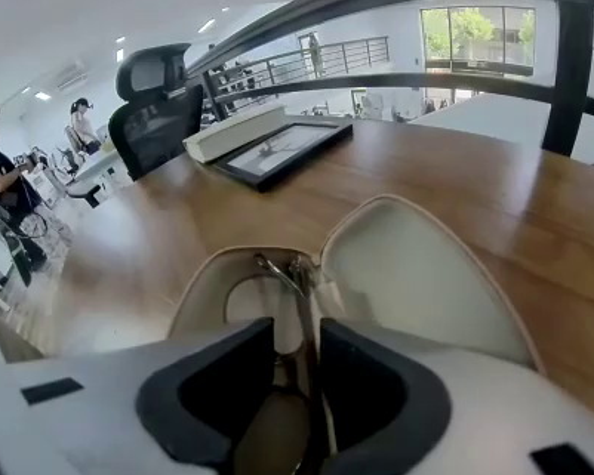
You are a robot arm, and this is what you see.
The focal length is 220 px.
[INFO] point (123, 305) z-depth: 0.20 metres
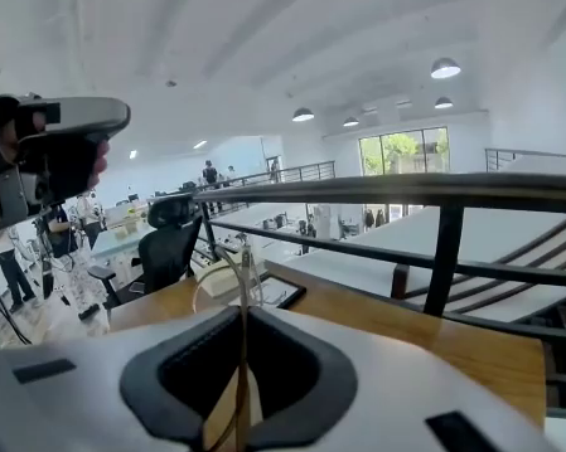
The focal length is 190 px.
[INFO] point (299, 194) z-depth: 0.67 metres
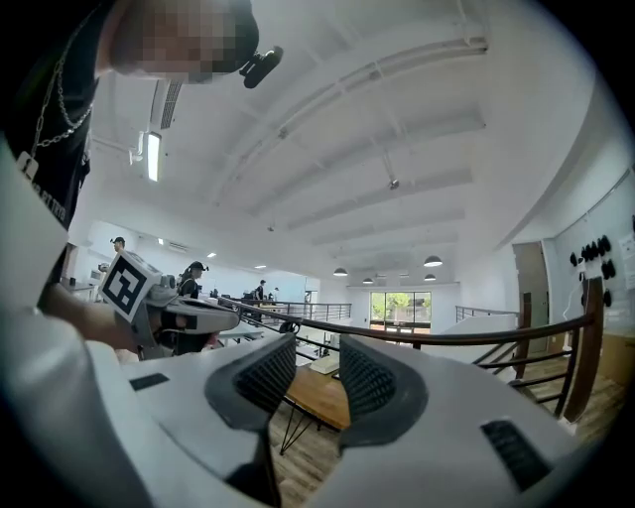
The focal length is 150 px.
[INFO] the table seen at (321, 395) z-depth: 0.63 metres
